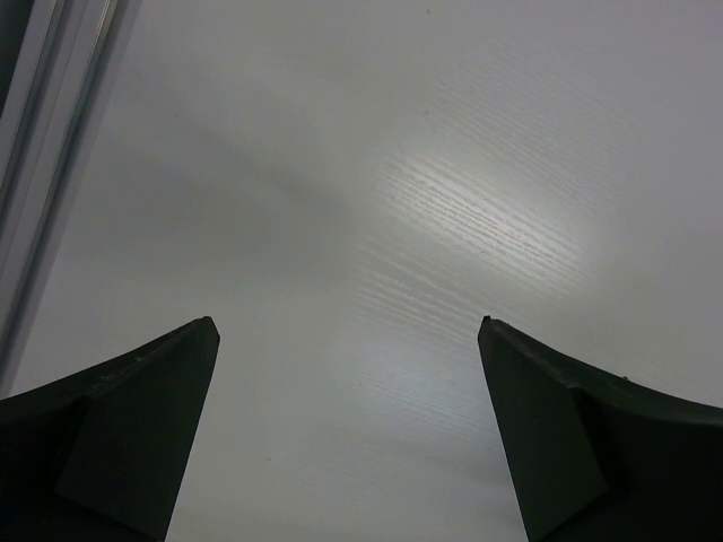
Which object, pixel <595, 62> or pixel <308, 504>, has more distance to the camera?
Pixel <308, 504>
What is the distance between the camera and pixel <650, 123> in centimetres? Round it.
28 centimetres
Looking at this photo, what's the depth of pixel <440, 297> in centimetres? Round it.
29 centimetres
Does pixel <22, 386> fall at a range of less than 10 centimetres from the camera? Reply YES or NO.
NO
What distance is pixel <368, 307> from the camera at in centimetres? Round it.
29 centimetres
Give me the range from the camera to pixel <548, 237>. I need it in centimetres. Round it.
29 centimetres
